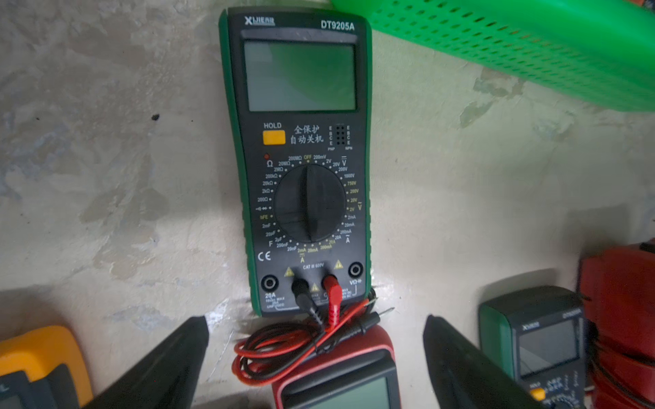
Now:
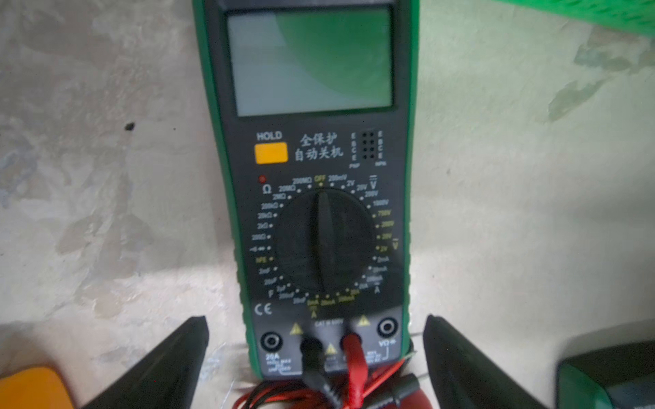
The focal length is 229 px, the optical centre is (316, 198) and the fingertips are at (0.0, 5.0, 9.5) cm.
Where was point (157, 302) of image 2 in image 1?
[168, 264]
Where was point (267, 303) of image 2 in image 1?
[267, 251]
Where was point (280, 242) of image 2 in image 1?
[278, 204]
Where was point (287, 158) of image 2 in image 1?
[284, 141]
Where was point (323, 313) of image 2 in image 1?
[309, 258]
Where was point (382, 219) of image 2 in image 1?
[350, 187]
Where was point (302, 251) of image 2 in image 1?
[294, 210]
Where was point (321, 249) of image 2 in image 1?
[308, 209]
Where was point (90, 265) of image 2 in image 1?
[110, 232]
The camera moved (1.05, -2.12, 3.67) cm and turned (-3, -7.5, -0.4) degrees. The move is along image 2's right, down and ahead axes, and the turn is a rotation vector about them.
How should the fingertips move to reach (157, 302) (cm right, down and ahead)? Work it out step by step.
In image 1: (168, 264)
Lens distortion: small
Corrected for the turn = (168, 264) rotated by (3, 7.5, 0.4) degrees = (209, 246)
Disparity in y = 246 - 302 = -56 px
Pixels from centre = 246 - 198 = 48 px
Depth = (focal length * move down - pixels from centre * move ahead) / disparity = (229 * (-2.12) - 48 * 3.67) / (-56) = (-485.48 - 176.16) / (-56) = -661.64 / (-56) = 11.8 cm
Right of the camera ≈ -8.2 cm
Down from the camera ≈ 5.1 cm
Offset = (right, down, depth) - fingertips = (-8.2, 5.1, 11.8) - (0.0, 5.0, 9.5) = (-8.2, 0.1, 2.3) cm
Would the fingertips close on that exact spot? no
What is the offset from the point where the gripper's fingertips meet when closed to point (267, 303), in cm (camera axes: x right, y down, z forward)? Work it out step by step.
In image 1: (267, 251)
Lens distortion: small
Corrected for the turn = (267, 251) rotated by (3, 7.5, 0.4) degrees = (298, 237)
Disparity in y = 237 - 303 = -66 px
Pixels from centre = 237 - 198 = 39 px
Depth = (focal length * move down - pixels from centre * move ahead) / disparity = (229 * (-2.12) - 39 * 3.67) / (-66) = (-485.48 - 143.13) / (-66) = -628.61 / (-66) = 9.5 cm
Right of the camera ≈ -2.1 cm
Down from the camera ≈ 4.1 cm
Offset = (right, down, depth) - fingertips = (-2.1, 4.1, 9.5) - (0.0, 5.0, 9.5) = (-2.1, -0.9, 0.0) cm
Would the fingertips close on that exact spot? maybe
